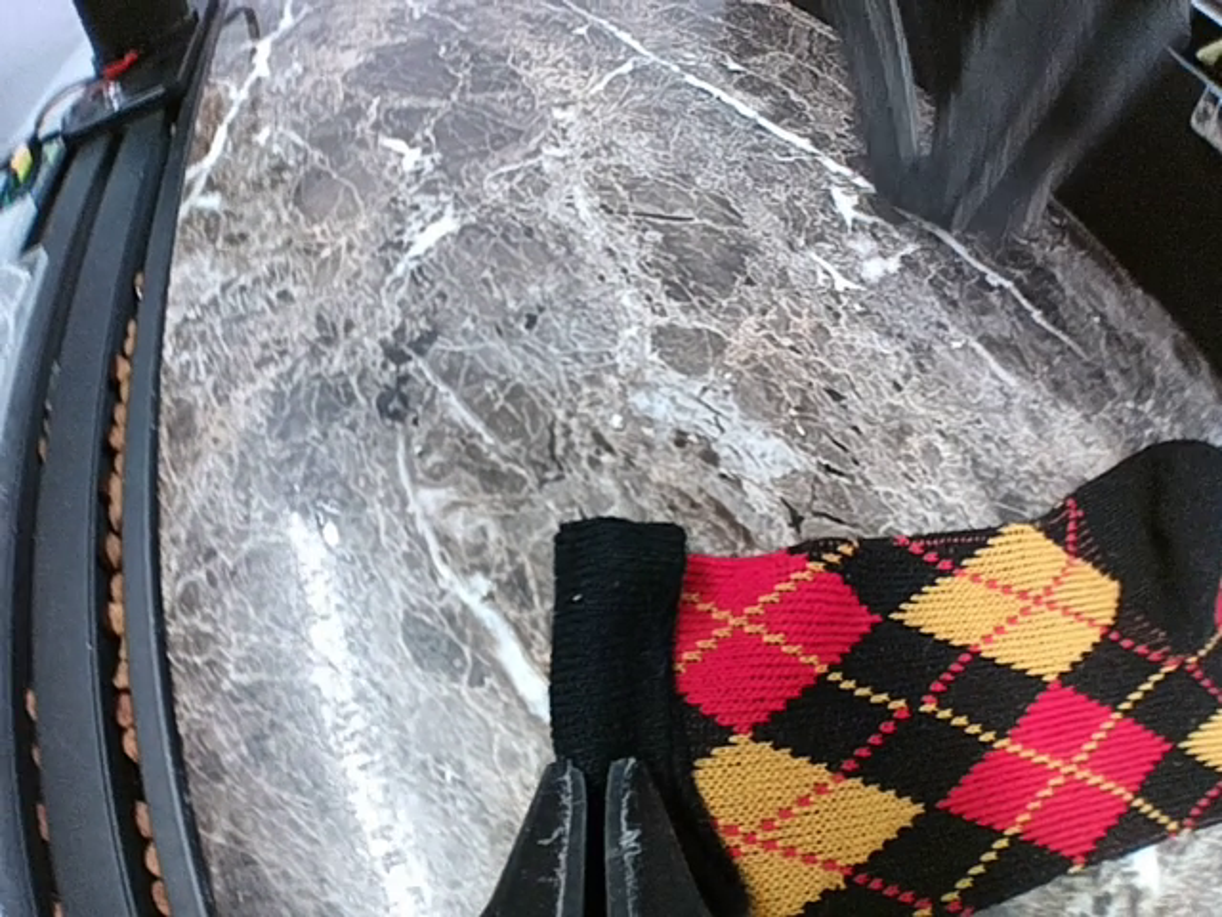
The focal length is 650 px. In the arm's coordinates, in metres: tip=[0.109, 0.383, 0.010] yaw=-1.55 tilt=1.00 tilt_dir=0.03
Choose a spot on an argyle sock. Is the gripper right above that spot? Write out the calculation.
Argyle sock: pixel (930, 725)
Going straight down, the gripper lands at: (596, 791)
Offset right in the picture ≈ 0.058 m
Offset up in the picture ≈ 0.007 m
Picture right, in the arm's axes = (cos(yaw), sin(yaw)) = (cos(-1.55), sin(-1.55)) = (0.021, -1.000)
Picture up, in the arm's axes = (-sin(yaw), cos(yaw)) = (1.000, 0.021)
Move = offset right · picture right + offset up · picture up = 0.058 · (0.021, -1.000) + 0.007 · (1.000, 0.021) = (0.008, -0.058) m
Target = tip + move = (0.109, 0.383) + (0.008, -0.058) = (0.117, 0.325) m
Distance to move = √(0.008² + (-0.058)²) = 0.059 m
Lined up (within 0.02 m)? 0.059 ≥ 0.02, so no
